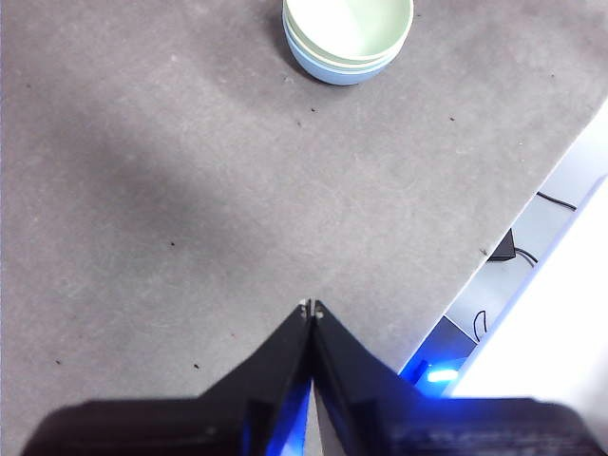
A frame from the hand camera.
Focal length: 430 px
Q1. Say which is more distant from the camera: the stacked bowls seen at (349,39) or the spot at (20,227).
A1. stacked bowls seen at (349,39)

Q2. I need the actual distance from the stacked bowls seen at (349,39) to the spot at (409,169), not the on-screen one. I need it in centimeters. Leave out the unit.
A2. 17.7

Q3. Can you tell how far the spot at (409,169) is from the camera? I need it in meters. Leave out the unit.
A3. 0.495

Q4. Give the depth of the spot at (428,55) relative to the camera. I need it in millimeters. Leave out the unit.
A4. 543

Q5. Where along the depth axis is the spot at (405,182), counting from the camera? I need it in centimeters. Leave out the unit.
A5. 48.9

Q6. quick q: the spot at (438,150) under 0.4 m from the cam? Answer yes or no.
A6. No

